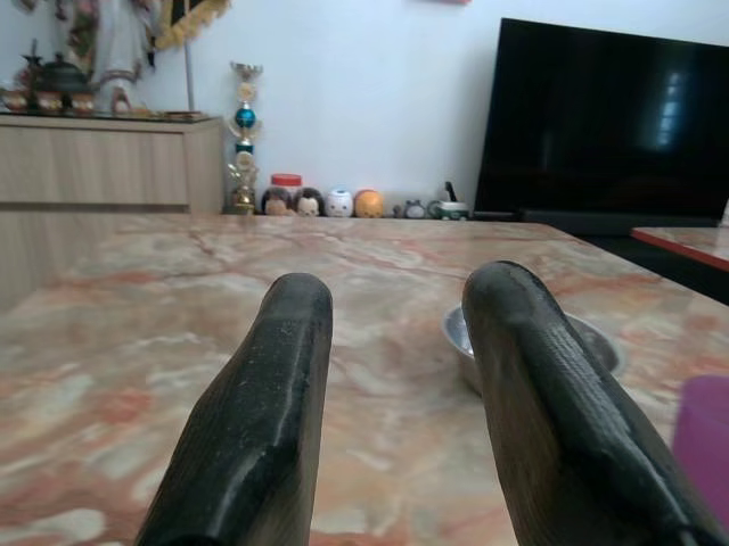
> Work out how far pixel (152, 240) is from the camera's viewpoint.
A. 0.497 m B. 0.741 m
B
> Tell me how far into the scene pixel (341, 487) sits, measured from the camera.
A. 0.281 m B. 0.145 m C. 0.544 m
A
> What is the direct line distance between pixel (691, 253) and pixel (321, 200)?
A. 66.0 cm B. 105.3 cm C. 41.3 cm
B
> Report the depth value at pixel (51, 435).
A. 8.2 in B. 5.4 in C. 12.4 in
C
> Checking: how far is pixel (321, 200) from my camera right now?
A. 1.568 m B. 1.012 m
A
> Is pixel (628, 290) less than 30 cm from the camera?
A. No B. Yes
A
